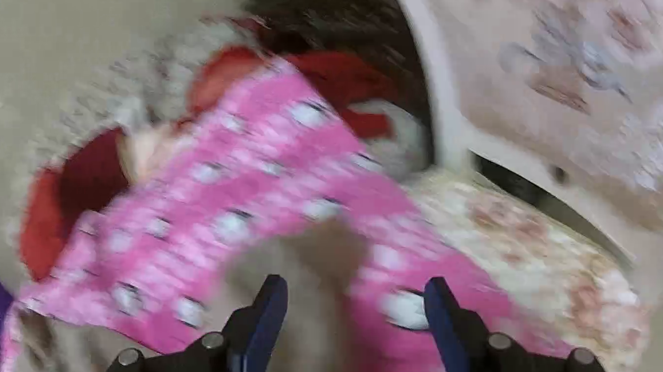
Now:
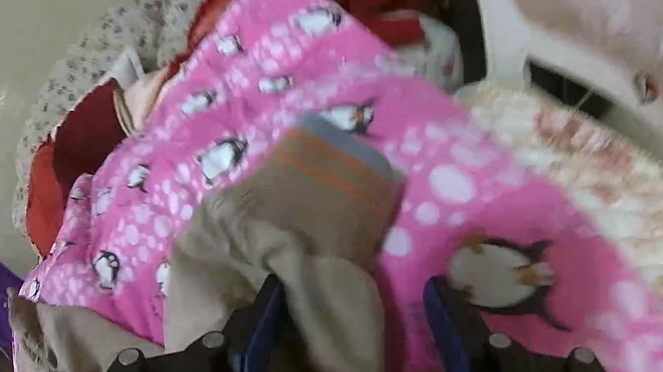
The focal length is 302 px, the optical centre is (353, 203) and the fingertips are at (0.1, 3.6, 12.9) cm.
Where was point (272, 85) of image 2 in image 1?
[272, 169]
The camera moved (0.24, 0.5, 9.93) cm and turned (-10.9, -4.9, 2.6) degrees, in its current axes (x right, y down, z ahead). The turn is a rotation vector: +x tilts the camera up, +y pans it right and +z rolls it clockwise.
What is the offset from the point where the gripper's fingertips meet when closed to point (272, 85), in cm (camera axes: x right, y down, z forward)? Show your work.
In image 1: (272, 169)
Lens distortion: too large to triangulate
Depth by eye ≈ 29.5 cm
Right of the camera ≈ -8.6 cm
Down from the camera ≈ -12.6 cm
Offset = (right, down, depth) - fingertips = (-8.6, -12.6, 29.5) - (0.1, 3.6, 12.9) = (-8.7, -16.2, 16.6) cm
Would closing now pinch that exact spot? no
